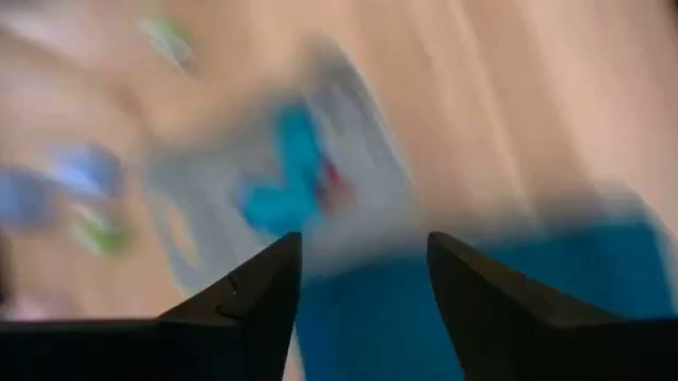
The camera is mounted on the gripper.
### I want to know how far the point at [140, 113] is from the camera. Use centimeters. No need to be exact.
36

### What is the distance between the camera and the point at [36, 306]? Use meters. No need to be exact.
0.36

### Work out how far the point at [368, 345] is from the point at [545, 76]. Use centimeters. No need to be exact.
28

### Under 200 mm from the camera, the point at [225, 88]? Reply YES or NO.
NO

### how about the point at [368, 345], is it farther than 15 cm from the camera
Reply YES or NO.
YES

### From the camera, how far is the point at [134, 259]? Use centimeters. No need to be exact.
36

